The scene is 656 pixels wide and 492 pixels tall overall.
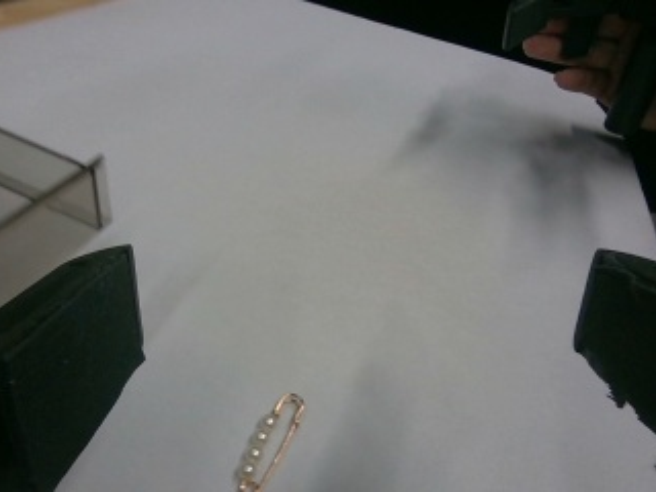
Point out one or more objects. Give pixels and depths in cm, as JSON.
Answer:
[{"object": "pin", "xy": [271, 441], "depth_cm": 15.2}]

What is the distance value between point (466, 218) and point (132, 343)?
224mm

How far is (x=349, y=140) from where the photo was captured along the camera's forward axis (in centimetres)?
31.0

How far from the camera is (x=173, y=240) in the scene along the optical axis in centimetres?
21.1

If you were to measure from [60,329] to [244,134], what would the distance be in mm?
244

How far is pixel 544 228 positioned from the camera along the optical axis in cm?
27.5

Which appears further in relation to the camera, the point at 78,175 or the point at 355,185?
the point at 355,185

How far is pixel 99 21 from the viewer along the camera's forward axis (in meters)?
0.388

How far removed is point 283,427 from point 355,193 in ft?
0.487

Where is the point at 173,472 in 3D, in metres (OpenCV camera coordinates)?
(-0.049, 0.072, 0.139)

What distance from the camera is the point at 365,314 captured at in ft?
0.657

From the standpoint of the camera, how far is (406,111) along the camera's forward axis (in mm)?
360

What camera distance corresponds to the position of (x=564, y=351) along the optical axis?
8.12 inches

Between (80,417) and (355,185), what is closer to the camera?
(80,417)

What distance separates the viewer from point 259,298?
195 millimetres

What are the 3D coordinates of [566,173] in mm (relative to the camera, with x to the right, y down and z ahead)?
(176, -54, 332)

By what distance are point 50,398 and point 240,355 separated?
0.373 feet

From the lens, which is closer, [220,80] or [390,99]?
[220,80]
